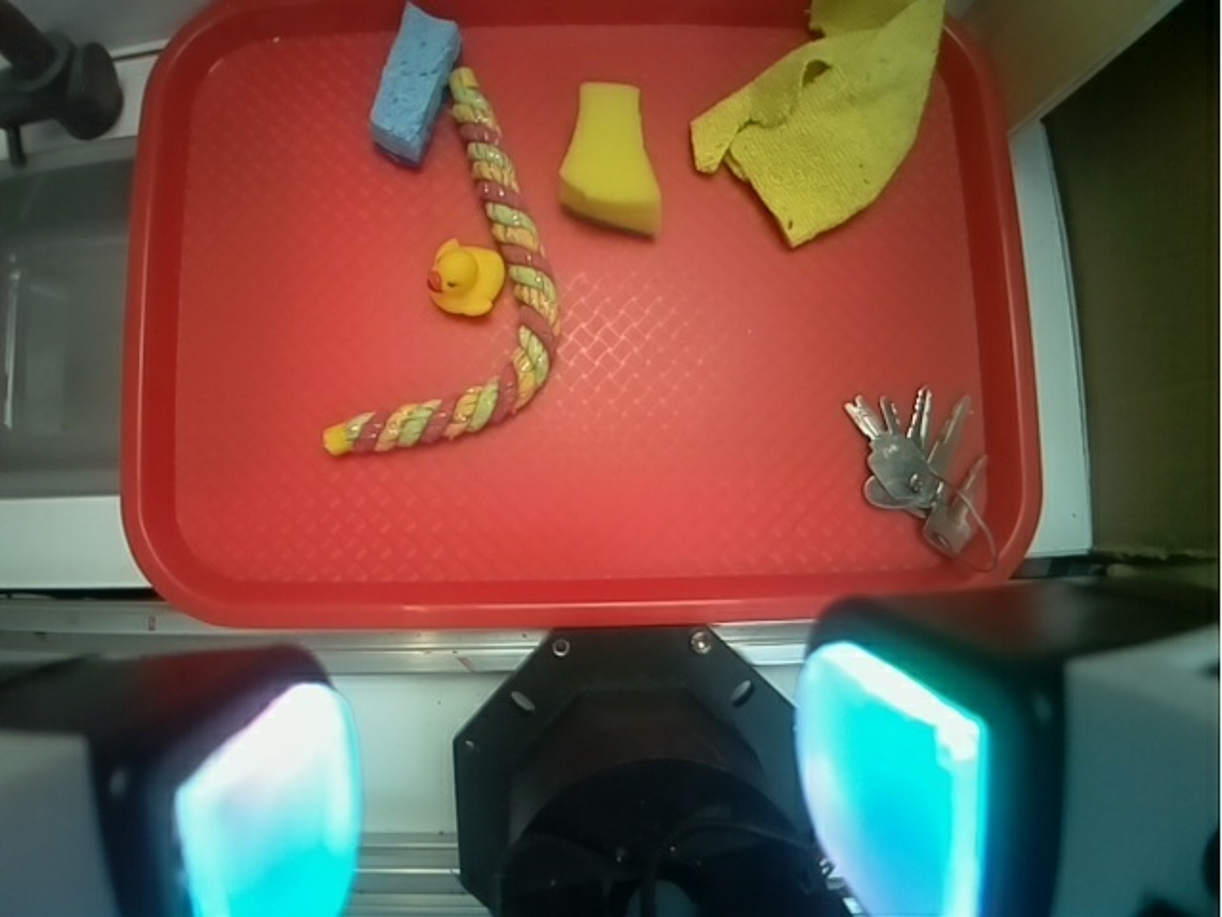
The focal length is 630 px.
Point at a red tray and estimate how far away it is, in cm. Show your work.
Pixel: (268, 554)
Endpoints: (128, 313), (1024, 313)
Span in pixels = 1024 − 128 = 896 px
Physical span ≈ 40.7 cm
Depth = focal length × physical span / span in pixels = 630 × 40.7 / 896 = 28.6 cm
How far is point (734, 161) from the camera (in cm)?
28.8
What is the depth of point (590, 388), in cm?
28.8
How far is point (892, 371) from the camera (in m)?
0.293
